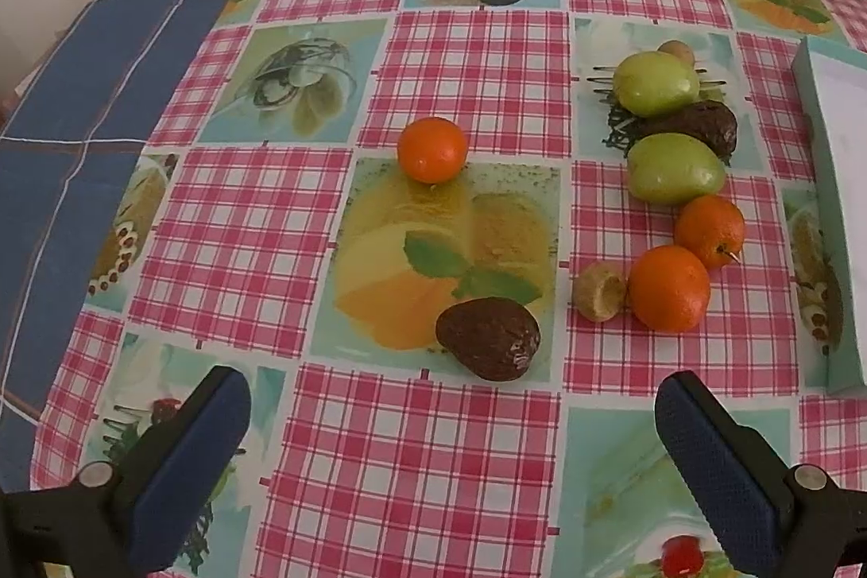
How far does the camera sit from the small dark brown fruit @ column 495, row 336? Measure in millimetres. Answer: around 193 mm
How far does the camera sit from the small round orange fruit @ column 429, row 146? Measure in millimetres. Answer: around 242 mm
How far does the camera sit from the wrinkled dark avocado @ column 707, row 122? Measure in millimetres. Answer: around 226 mm
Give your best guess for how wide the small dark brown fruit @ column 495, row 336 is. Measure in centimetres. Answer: around 3.9 cm
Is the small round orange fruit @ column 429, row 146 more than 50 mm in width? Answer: no
